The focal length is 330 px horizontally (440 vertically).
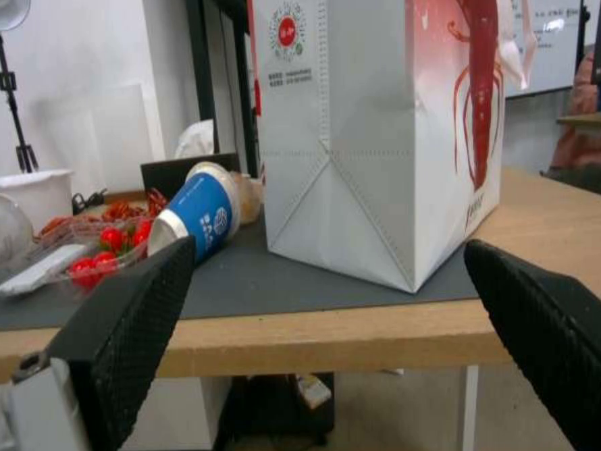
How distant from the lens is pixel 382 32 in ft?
0.830

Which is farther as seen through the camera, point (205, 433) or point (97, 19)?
point (205, 433)

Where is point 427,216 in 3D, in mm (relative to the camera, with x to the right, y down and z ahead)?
(103, -5, 266)

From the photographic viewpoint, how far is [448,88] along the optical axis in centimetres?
27.5

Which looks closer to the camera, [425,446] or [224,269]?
[224,269]

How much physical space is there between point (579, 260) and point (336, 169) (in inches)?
8.23

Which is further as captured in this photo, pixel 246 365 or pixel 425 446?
pixel 425 446

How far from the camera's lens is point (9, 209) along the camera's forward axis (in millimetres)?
456

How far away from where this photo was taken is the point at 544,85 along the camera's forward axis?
7.991 feet

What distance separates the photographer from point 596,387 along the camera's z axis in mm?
68

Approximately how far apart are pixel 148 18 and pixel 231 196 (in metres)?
0.630

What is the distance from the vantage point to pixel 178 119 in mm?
958

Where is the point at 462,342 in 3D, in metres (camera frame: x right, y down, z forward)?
(0.104, 0.057, 0.207)

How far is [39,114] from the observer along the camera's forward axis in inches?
35.35

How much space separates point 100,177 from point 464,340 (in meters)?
0.990

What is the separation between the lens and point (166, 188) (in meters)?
0.797

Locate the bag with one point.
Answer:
[381,136]

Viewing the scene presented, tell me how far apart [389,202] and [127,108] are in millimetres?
807
